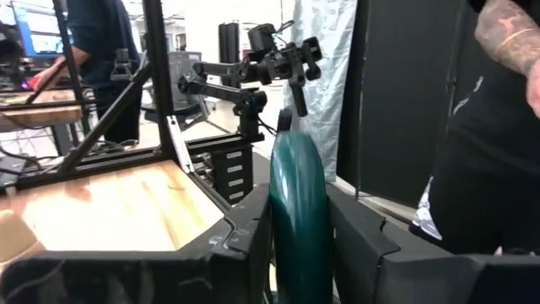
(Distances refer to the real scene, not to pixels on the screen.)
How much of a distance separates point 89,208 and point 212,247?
532 mm

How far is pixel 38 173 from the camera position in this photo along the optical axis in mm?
566

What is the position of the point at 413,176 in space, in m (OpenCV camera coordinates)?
(0.950, 0.148, 1.818)

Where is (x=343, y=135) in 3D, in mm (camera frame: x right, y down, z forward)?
(577, -154, 2191)

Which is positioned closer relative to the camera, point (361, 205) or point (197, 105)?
point (361, 205)

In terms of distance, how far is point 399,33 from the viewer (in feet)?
5.407

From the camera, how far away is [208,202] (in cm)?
50.9

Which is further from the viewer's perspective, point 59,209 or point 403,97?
point 403,97

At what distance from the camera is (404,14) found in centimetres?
160.4

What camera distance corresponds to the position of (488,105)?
49.7 centimetres

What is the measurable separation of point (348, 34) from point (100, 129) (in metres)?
1.738

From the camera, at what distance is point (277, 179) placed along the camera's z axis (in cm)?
9.5

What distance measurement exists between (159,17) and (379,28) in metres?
1.564

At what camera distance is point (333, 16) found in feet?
6.362

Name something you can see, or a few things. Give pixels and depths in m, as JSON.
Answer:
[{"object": "green-handled pruner", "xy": [294, 194], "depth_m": 0.089}]

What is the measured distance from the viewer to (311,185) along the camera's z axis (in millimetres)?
91

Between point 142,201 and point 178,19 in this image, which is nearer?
point 142,201

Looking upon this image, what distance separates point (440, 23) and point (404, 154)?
796 millimetres
